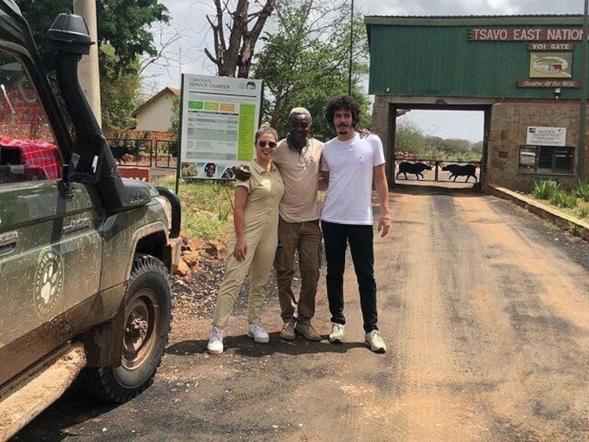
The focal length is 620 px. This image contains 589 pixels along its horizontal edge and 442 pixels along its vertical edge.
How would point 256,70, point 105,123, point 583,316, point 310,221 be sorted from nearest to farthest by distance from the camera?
point 310,221 < point 583,316 < point 256,70 < point 105,123

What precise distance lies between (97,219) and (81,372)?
0.97 m

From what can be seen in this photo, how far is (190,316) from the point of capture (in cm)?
564

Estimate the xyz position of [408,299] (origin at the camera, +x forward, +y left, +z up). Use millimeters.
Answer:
(6439, -1195, -819)

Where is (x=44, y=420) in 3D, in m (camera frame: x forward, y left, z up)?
(3.48, 1.41, -1.12)

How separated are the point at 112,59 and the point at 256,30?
1407cm

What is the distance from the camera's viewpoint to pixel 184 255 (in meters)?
7.03

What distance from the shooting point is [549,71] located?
20.3 metres

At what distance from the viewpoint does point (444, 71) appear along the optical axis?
68.8 feet

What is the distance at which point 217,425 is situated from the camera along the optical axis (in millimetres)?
3482

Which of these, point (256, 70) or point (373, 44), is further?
point (256, 70)

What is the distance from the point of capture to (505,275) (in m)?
7.55

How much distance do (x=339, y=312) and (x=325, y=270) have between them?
264 cm

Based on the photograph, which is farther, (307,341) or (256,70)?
(256,70)

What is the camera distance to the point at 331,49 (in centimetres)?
2729

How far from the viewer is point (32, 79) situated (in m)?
2.82

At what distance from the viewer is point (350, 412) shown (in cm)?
371

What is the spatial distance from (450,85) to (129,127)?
3073 centimetres

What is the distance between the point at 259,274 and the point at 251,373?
32.7 inches

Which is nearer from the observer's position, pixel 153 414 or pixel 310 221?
pixel 153 414

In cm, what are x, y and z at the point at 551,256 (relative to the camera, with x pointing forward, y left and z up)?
(889, -373, -51)

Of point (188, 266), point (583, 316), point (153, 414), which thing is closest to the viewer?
point (153, 414)

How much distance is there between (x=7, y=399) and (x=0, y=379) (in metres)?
0.15
